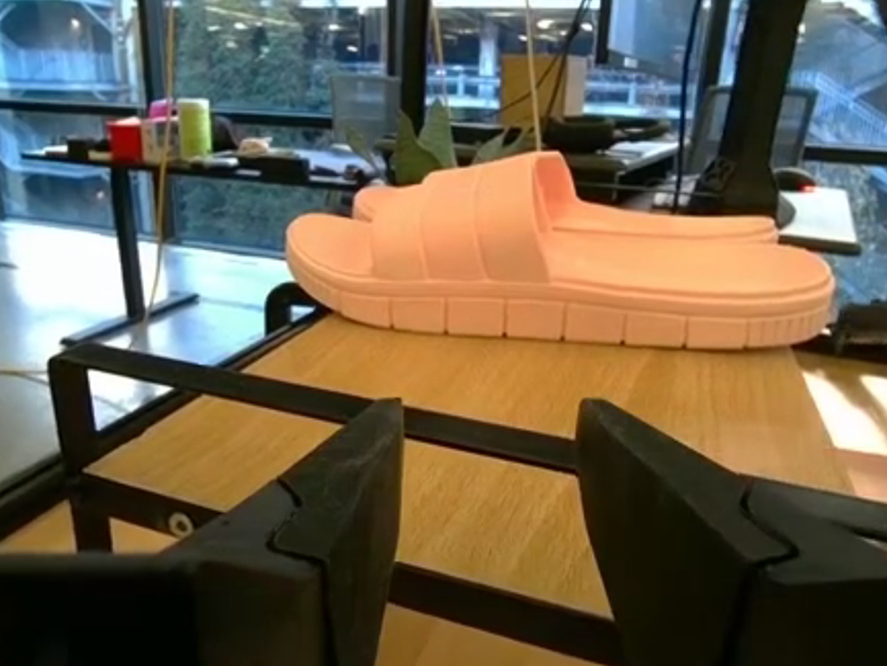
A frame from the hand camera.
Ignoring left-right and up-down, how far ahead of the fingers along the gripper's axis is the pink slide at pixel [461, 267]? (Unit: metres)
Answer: 0.144
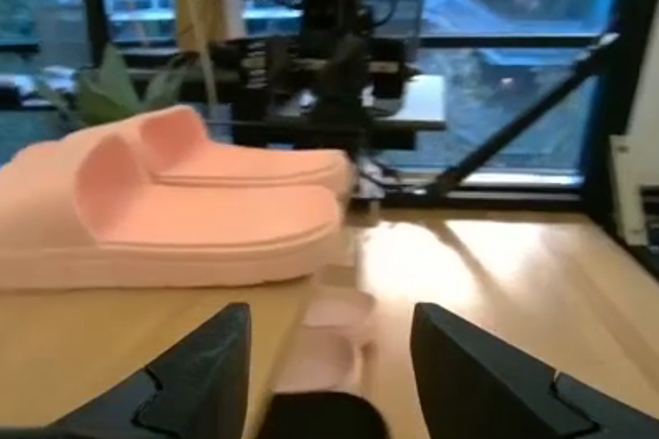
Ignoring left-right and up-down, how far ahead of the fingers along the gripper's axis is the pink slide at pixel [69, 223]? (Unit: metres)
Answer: 0.152
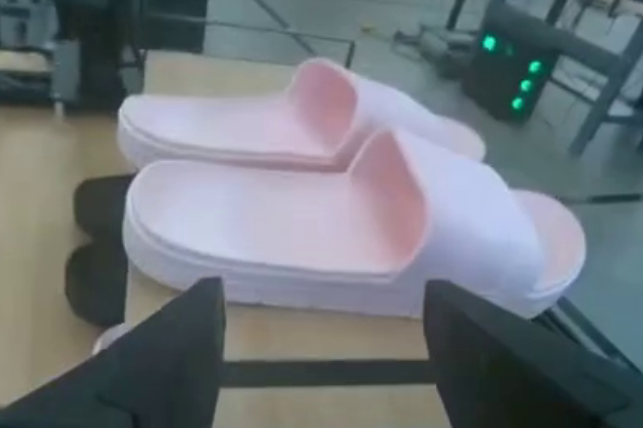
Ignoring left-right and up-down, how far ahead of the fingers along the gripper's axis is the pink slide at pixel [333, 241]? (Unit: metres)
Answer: 0.145
